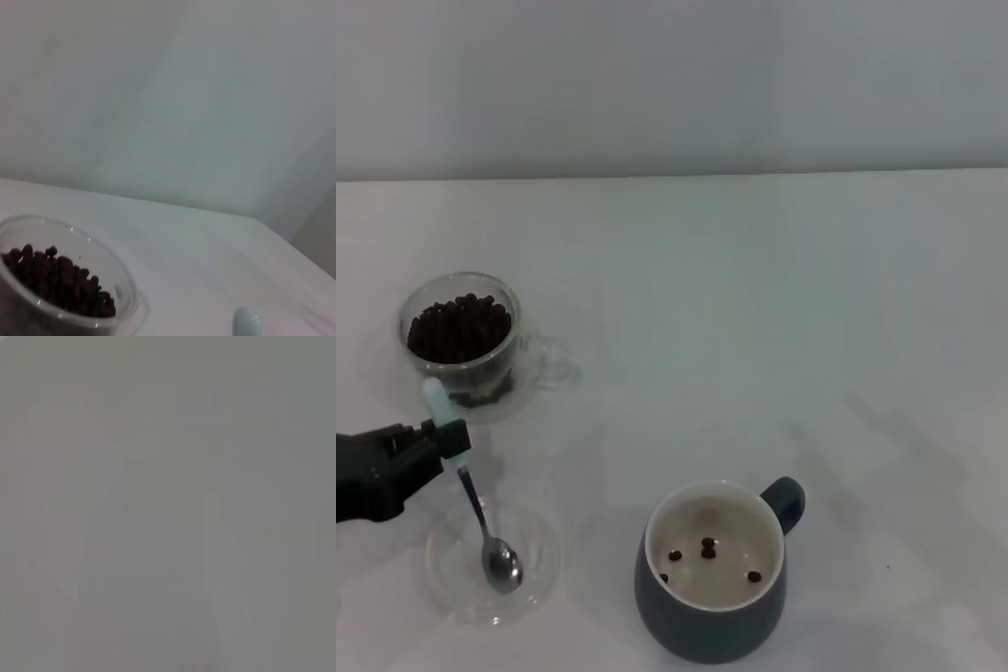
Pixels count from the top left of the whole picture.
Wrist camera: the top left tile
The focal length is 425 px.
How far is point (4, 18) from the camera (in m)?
0.382
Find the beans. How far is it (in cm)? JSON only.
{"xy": [59, 279], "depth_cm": 24.2}
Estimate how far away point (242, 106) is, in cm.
66.1
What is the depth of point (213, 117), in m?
0.638
